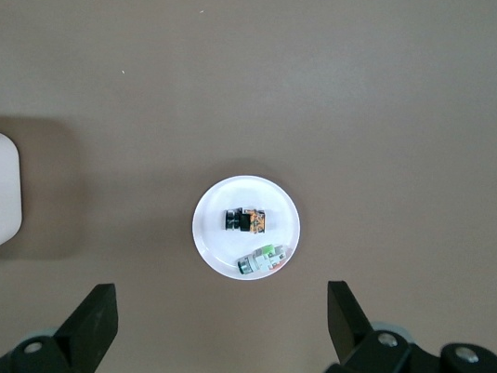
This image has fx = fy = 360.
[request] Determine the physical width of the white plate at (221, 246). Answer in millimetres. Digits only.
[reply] 184
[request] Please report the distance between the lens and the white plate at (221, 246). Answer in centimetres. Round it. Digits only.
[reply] 63
